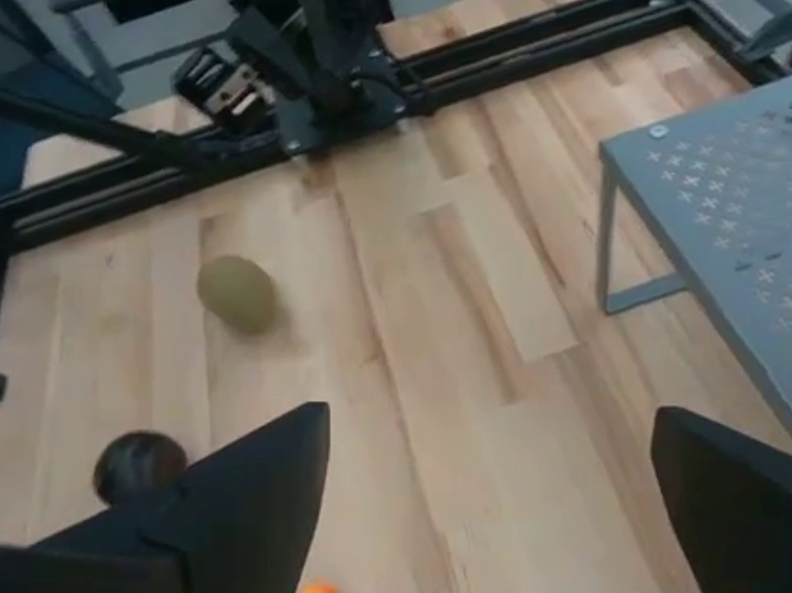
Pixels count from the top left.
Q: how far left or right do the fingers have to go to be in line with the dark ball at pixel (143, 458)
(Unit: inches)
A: 8.1 inches to the left, more or less.
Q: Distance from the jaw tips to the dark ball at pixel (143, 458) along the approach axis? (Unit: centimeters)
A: It's 23.9 centimeters.
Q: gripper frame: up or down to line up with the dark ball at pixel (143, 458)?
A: The gripper should go down.
